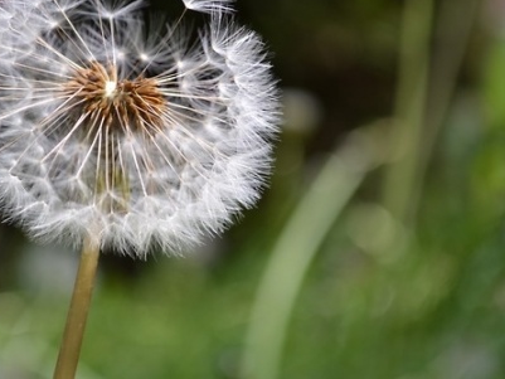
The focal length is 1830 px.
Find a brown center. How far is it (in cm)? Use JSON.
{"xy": [117, 98], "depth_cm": 22.7}
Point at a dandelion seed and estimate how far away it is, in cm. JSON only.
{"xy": [107, 110], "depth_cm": 22.7}
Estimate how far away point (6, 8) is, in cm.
25.2
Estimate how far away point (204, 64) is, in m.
0.26
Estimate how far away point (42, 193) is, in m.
0.24
